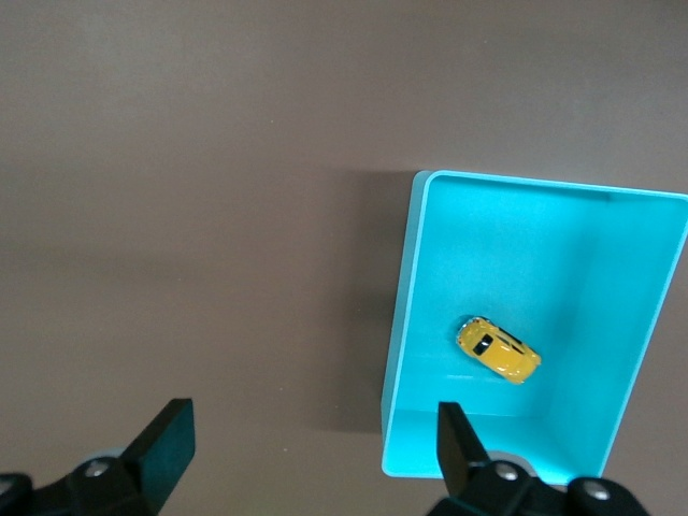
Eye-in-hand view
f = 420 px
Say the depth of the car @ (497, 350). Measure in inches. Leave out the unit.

18.7

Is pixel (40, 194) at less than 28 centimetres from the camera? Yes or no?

no

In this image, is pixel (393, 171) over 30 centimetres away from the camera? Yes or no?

yes

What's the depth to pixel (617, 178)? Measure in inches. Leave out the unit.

18.0

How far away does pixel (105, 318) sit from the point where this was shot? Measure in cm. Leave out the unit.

48.0

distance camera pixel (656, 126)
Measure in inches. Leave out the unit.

17.4

